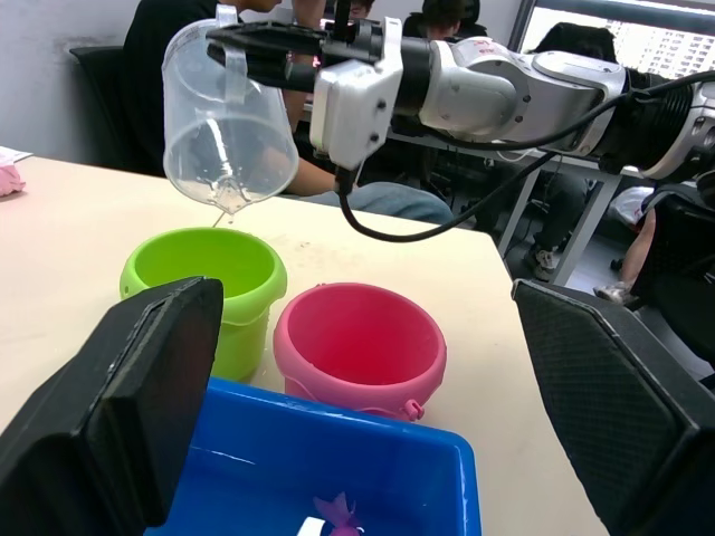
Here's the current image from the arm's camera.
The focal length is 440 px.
Query: Where along the depth axis is the spot at (523, 117), counting from the camera?
Result: 28.4 centimetres.
Query: Where along the depth axis is the spot at (556, 312), counting from the camera?
Result: 8.2 centimetres.
Query: Where along the depth axis is the spot at (394, 485), counting from the camera?
Result: 24.2 centimetres.
Query: Where along the depth axis is the spot at (273, 169), counting from the camera?
Result: 34.1 centimetres.
